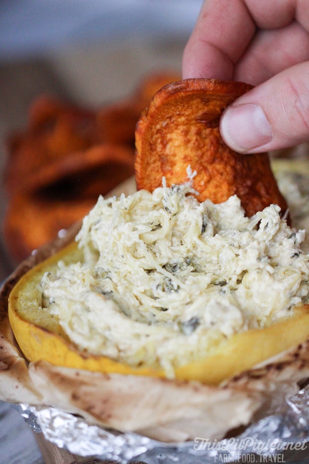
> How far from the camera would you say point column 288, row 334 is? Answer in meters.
0.171 m
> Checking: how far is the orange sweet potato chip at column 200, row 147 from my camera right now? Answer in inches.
7.9 in
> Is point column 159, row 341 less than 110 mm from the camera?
No
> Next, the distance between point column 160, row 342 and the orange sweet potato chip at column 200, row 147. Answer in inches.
2.3 in
